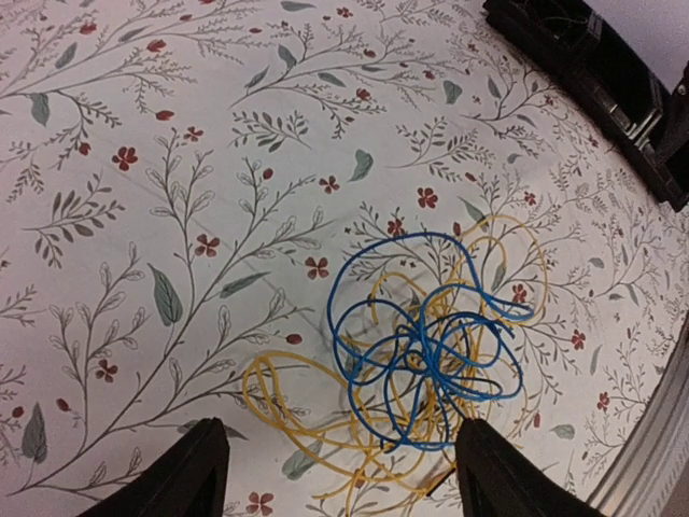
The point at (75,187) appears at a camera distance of 7 inches.
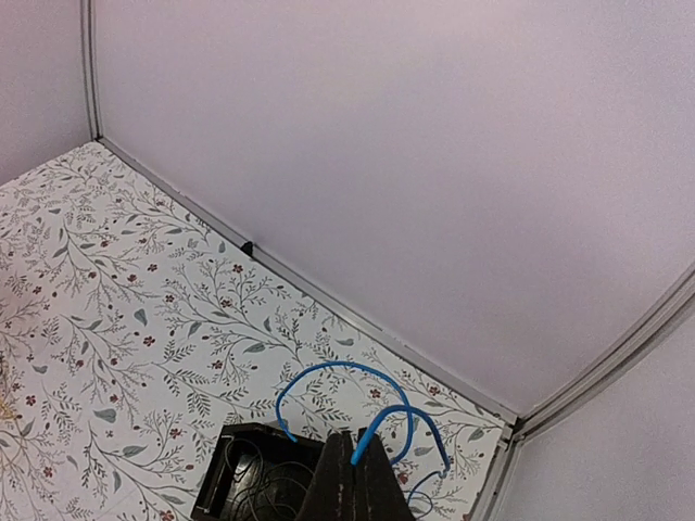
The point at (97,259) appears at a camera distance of 21 inches.
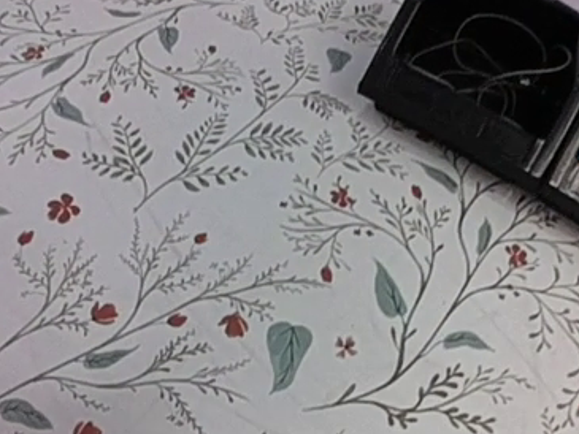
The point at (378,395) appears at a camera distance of 9 inches.
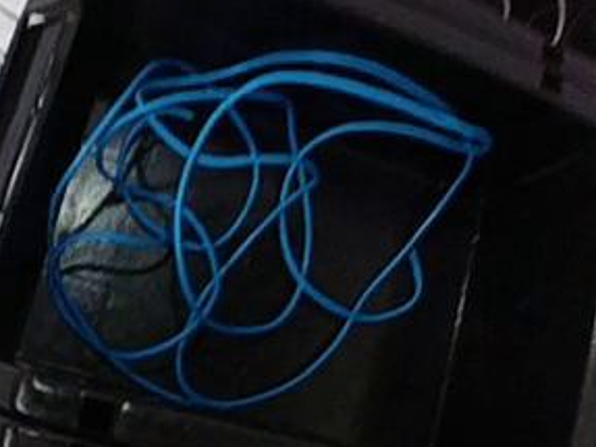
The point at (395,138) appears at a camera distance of 9 inches.
